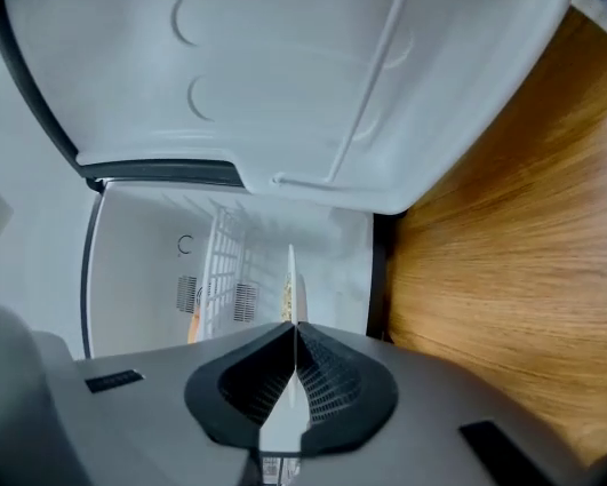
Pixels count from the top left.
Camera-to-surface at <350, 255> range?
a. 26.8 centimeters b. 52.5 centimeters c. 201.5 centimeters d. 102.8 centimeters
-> a
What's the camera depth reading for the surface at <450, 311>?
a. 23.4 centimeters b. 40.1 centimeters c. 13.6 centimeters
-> c
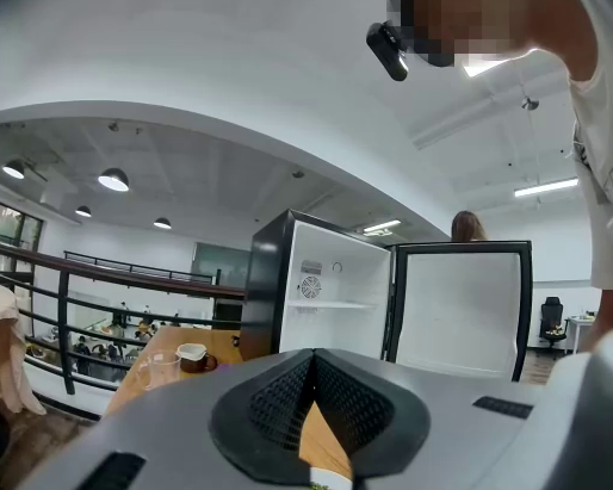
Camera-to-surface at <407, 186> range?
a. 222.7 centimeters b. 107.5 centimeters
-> a
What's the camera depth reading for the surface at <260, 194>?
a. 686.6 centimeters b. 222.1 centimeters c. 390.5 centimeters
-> c
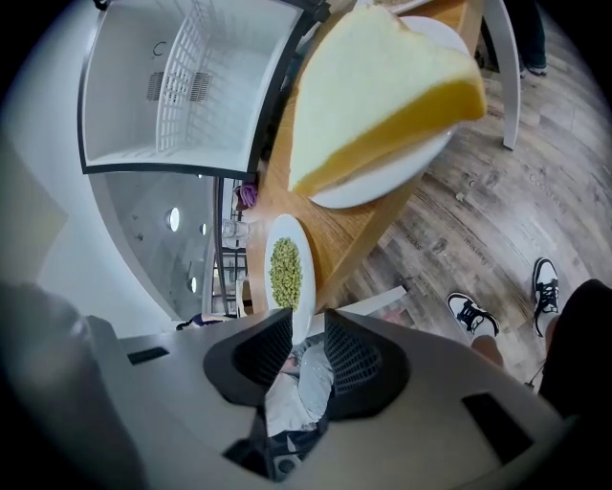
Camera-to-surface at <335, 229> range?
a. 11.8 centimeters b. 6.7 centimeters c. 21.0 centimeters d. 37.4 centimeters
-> a
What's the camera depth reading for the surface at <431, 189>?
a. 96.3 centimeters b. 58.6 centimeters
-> b
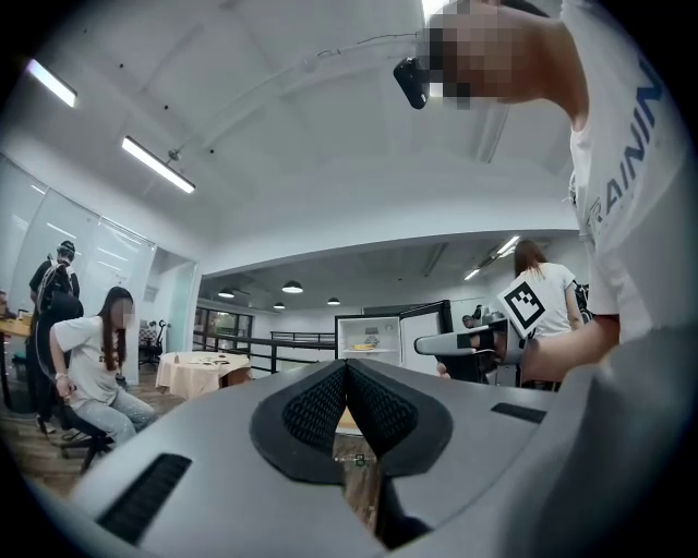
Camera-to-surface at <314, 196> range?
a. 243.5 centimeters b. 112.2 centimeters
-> a
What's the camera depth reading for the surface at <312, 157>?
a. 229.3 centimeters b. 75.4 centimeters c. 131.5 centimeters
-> a
